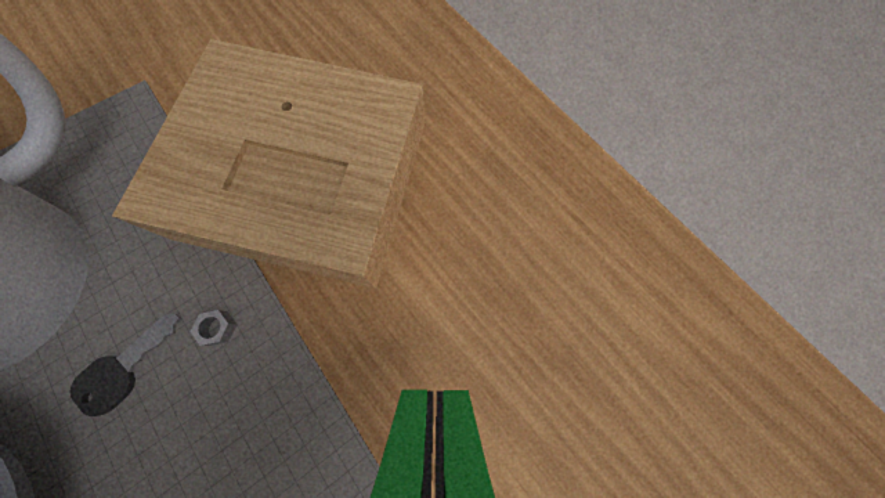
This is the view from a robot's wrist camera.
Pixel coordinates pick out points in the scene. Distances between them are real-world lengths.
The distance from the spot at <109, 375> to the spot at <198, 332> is 38 mm.
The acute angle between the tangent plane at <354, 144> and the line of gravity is 90°.
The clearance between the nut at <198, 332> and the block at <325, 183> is 24 mm.
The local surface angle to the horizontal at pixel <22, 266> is 83°.
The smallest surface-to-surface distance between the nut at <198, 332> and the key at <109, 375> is 10 mm.
